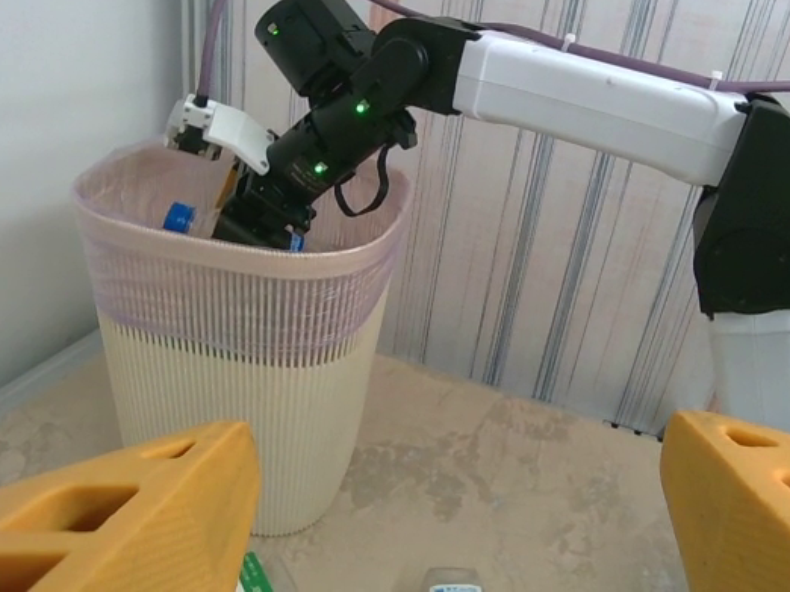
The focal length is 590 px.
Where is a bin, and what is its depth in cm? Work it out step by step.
Position in the image: (221, 330)
Edges: (101, 325), (371, 358)
Span in the image = √((371 - 101)² + (358 - 325)²) = 272 px
Actual span ≈ 21.0 cm
Depth = focal length × actual span / span in the image = 590 × 21.0 / 272 = 45.6 cm
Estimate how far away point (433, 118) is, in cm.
75.1
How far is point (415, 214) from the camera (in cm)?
80.1
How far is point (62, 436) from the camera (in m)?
0.594
